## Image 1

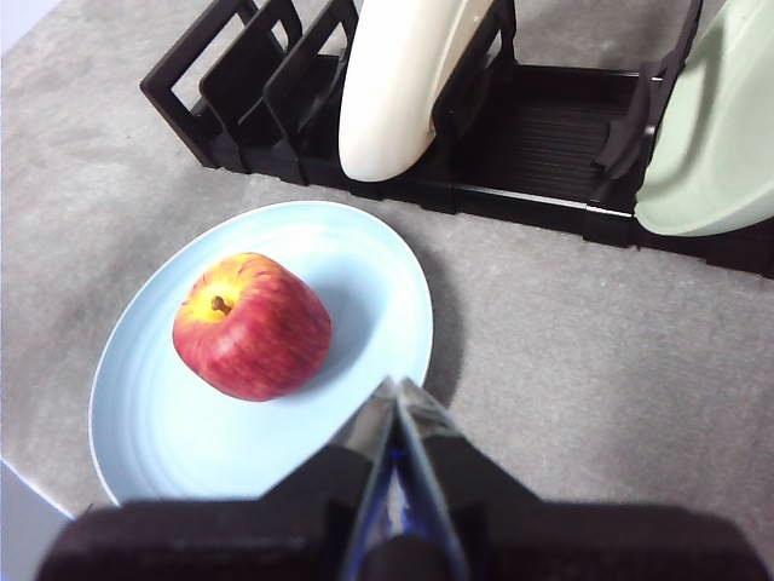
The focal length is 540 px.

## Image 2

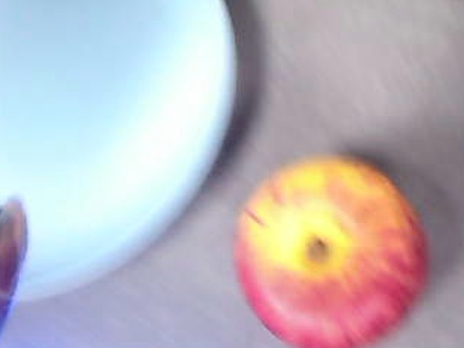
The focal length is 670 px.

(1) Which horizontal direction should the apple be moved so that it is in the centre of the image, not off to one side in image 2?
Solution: left
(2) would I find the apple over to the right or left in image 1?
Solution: left
